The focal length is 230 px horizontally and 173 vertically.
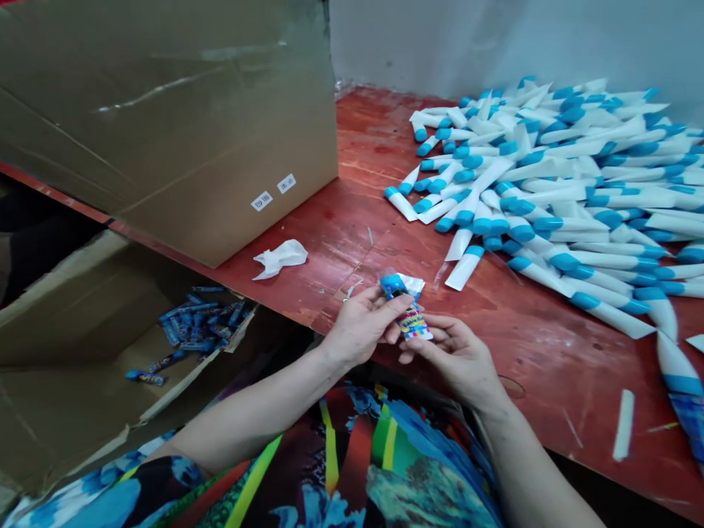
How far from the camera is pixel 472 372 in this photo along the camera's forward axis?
25.5cm

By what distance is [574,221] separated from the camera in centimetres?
42.9

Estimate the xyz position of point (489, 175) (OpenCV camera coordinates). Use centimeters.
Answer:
(26.3, -22.9, 47.1)

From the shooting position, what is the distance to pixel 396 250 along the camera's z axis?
0.446 metres

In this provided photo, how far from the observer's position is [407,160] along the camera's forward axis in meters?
0.568

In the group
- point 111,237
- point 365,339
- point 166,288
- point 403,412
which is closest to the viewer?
point 365,339

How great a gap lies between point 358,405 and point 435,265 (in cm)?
31.3

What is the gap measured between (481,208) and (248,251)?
1.475 feet

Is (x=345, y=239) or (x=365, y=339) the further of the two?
(x=345, y=239)

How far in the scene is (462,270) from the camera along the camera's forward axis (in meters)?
0.408

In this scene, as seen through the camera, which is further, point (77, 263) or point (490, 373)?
point (77, 263)

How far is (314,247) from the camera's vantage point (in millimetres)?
443

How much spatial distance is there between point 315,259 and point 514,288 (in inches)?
13.82

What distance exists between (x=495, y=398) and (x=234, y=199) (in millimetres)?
463

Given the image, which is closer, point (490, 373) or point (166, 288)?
point (490, 373)

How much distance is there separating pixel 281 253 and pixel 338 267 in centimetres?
10.7

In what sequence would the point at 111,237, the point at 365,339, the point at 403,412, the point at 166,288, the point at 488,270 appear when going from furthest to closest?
the point at 166,288 > the point at 111,237 > the point at 488,270 > the point at 403,412 > the point at 365,339

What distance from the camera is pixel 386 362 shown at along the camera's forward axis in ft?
1.165

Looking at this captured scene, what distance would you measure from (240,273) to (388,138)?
0.579 m

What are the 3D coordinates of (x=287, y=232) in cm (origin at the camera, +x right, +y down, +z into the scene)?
(-13.3, -8.7, 45.8)

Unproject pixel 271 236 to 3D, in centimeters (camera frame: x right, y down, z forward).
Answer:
(-16.4, -7.4, 45.1)

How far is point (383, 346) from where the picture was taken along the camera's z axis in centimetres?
35.6

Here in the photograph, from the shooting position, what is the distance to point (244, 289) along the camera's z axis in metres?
0.403
